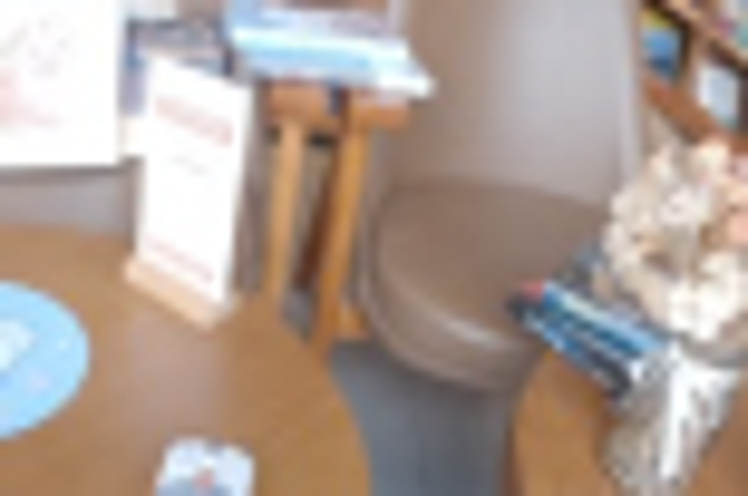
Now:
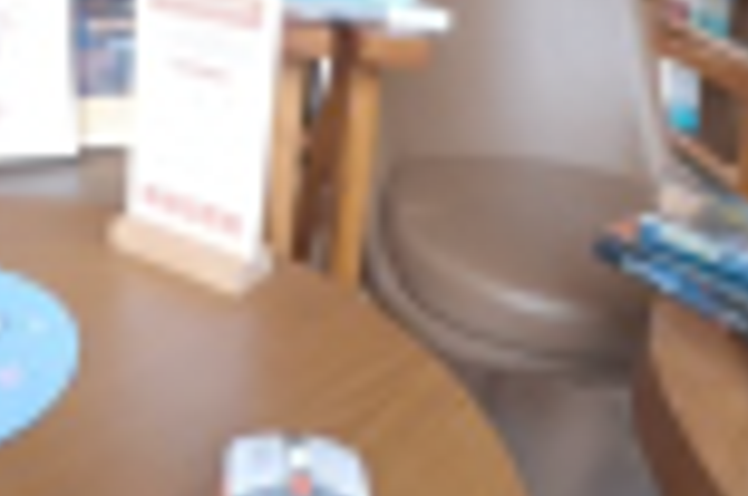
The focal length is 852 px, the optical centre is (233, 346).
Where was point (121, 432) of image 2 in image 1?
[107, 428]
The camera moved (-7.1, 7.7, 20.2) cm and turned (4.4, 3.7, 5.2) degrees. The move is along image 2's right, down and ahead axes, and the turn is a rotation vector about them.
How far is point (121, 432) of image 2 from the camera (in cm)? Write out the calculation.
Match in image 1: (107, 428)
Lens distortion: small
Corrected for the turn = (107, 428) rotated by (-4.4, -3.7, -5.2) degrees = (60, 510)
Disparity in y = 510 − 432 = 78 px
Pixels from centre = 510 − 346 = 164 px
Depth = (focal length × move down − pixels from centre × move ahead) ÷ disparity = (852 × 7.7 − 164 × 20.2) ÷ 78 = (6560.4 − 3312.8) ÷ 78 = 3247.6 ÷ 78 = 41.6 cm
